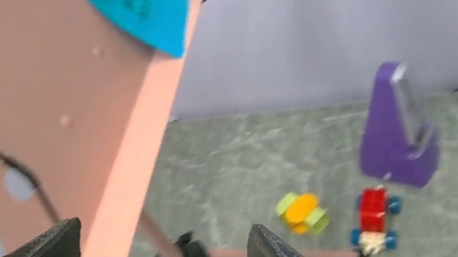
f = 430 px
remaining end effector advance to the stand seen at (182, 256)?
Close to 14.5 cm.
